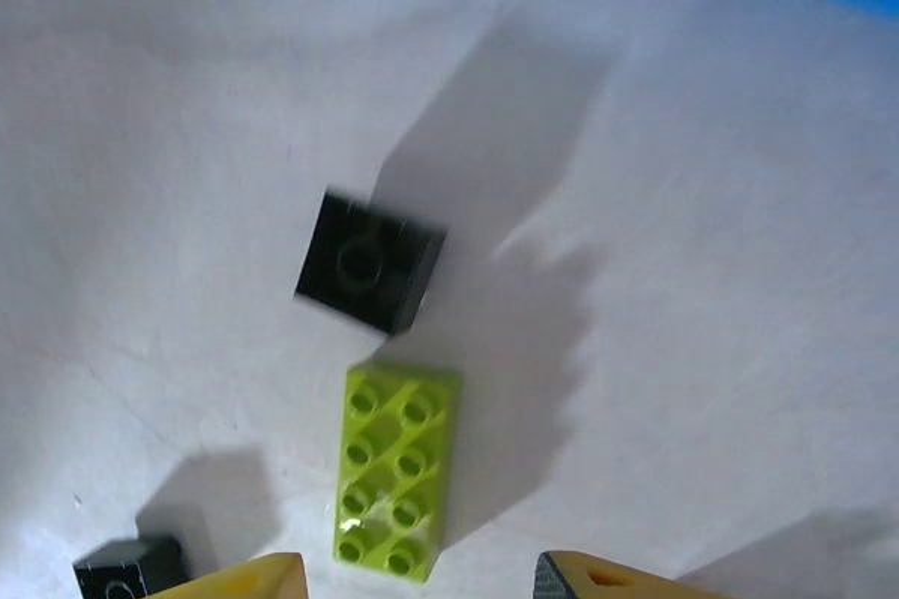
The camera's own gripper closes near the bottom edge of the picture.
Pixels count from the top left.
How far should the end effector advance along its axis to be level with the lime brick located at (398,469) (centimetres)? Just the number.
7.2
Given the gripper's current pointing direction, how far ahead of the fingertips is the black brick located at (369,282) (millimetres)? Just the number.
88
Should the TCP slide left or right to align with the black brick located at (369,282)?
left
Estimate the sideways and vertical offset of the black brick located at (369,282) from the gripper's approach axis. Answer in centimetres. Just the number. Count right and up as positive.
[-1.3, 2.0]
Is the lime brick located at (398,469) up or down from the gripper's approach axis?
down
